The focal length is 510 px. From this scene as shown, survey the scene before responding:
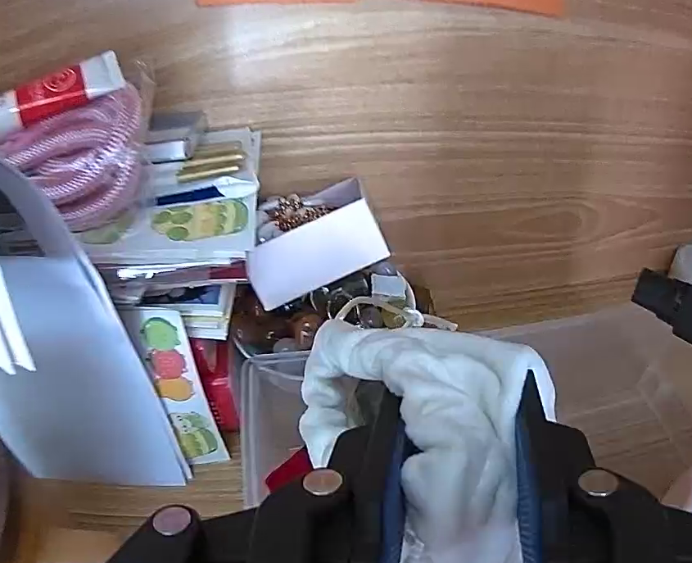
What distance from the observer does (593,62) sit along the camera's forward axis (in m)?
0.268

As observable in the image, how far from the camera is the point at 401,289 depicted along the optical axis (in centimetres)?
29.3

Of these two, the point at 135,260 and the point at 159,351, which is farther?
the point at 159,351

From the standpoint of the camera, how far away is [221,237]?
206mm

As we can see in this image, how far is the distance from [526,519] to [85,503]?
0.881 ft

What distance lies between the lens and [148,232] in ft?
0.667

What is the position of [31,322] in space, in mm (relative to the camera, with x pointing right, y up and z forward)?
(-140, -19, 189)

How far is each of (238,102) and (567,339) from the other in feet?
0.738

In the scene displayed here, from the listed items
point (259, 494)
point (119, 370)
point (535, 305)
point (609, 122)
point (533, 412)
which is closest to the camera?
point (533, 412)

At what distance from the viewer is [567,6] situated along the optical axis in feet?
0.803

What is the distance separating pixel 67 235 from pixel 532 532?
6.26 inches

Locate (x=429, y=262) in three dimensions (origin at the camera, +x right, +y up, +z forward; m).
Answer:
(0.058, 0.013, 0.350)

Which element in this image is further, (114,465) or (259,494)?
(114,465)

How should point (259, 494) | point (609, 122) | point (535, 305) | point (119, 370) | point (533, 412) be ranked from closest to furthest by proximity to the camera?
point (533, 412)
point (259, 494)
point (119, 370)
point (609, 122)
point (535, 305)

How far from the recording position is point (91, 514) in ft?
0.795

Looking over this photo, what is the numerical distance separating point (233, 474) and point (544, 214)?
26.9 centimetres

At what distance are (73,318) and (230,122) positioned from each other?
14.6cm

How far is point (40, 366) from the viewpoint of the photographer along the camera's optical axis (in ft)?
0.679

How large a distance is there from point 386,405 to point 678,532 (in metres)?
0.063

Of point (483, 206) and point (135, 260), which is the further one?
point (483, 206)

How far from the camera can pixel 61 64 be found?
23.9cm

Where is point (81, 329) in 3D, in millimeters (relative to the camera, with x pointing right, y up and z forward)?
(-114, -21, 193)

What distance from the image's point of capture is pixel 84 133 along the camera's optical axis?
0.196 metres
